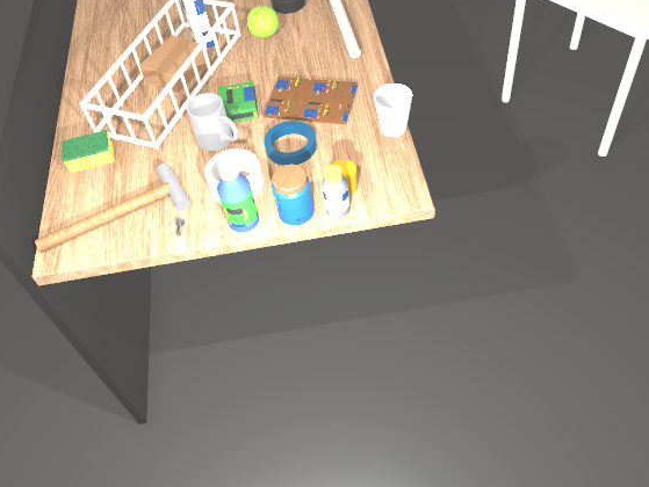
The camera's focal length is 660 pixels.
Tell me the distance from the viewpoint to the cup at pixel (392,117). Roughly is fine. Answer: Around 1.2 meters
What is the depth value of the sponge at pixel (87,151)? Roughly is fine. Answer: Around 1.3 meters
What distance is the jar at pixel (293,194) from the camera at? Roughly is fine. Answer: Around 1.1 meters
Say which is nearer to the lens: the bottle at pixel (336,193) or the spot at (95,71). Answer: The bottle at pixel (336,193)
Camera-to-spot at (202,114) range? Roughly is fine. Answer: Around 1.3 meters
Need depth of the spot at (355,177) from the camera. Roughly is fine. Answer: Around 1.2 meters
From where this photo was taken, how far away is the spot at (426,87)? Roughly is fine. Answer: Around 2.3 meters
